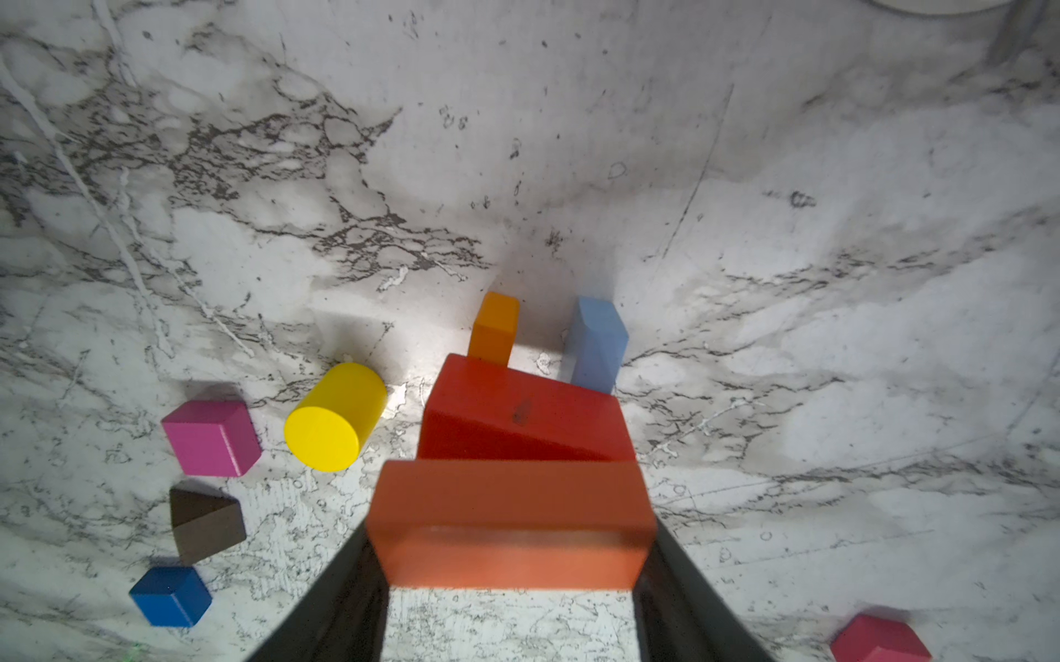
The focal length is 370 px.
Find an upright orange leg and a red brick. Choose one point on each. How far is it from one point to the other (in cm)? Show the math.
Upright orange leg: pixel (494, 327), depth ≈ 12.2 cm
Red brick: pixel (525, 410), depth ≈ 10.7 cm
Offset in the image plane ≈ 2.4 cm
Depth offset = 12.2 - 10.7 = 1.5 cm
Total distance = √(offset in the image plane² + depth offset²) = √(2.4² + 1.5²) = 2.8 cm
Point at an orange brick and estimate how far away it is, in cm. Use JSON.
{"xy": [511, 524], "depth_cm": 7.5}
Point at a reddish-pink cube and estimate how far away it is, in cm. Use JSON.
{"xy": [881, 639], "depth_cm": 19.3}
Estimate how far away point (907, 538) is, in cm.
18.0
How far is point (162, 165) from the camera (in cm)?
13.8
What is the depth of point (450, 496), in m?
0.078
